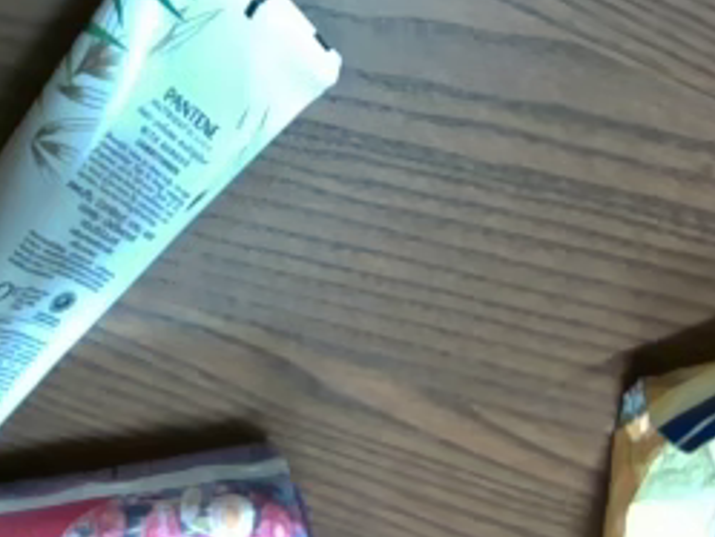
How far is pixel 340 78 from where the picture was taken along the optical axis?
27.6cm

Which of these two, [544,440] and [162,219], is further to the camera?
[544,440]

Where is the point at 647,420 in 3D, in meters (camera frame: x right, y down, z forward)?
(0.093, 0.050, 0.330)

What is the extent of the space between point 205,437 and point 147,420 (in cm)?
2.0

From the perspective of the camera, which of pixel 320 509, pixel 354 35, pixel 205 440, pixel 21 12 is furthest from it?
pixel 320 509

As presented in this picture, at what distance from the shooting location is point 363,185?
0.289m

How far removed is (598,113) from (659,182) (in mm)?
33

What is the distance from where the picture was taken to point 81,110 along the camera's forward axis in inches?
8.62

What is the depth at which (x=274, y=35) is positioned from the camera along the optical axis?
0.248 meters

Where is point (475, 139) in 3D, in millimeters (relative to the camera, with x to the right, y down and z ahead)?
(35, -40, 294)

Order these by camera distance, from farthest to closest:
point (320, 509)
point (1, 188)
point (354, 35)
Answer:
point (320, 509) > point (354, 35) > point (1, 188)

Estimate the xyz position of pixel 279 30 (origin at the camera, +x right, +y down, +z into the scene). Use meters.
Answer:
(-0.021, -0.064, 0.249)

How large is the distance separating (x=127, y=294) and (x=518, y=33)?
0.463 feet

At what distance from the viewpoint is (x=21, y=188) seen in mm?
219

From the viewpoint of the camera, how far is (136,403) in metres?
0.295

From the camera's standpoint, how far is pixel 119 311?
0.282m

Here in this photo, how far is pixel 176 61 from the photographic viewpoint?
228mm

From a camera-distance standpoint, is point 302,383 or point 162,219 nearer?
point 162,219

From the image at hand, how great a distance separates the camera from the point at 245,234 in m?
0.285

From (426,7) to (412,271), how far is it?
82 millimetres

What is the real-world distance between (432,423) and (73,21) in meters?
0.176

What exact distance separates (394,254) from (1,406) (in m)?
0.128

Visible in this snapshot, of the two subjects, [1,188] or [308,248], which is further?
[308,248]
